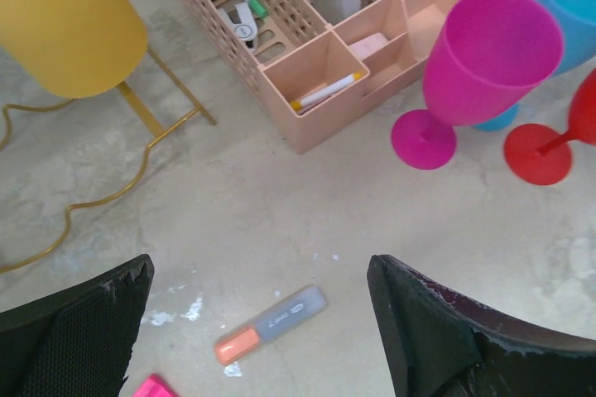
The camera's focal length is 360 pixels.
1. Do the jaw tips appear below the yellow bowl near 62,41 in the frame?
yes
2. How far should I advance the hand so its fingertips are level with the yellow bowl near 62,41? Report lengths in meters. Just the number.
0.118
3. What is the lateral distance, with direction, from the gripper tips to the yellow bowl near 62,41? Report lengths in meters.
left by 0.118
